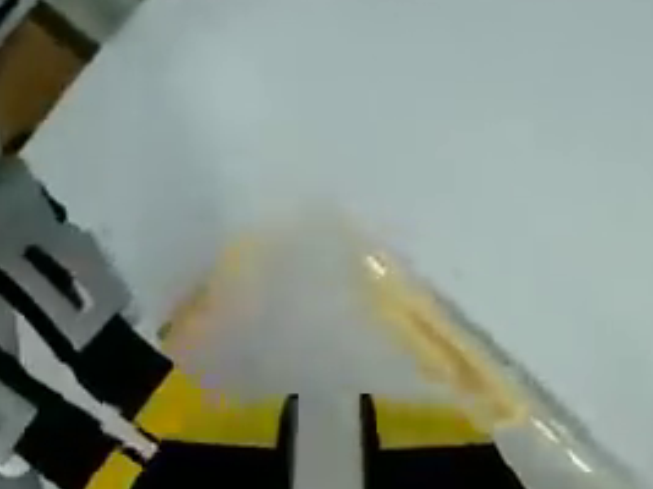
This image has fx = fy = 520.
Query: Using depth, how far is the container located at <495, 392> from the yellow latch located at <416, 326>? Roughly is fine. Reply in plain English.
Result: approx 5 cm
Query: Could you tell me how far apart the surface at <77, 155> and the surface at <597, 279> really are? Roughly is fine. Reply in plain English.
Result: Close to 51 cm.
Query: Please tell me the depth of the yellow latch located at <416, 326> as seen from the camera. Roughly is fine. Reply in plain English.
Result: That's 23 cm.
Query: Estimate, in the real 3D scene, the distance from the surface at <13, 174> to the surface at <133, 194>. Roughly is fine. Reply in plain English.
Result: Just about 28 cm.
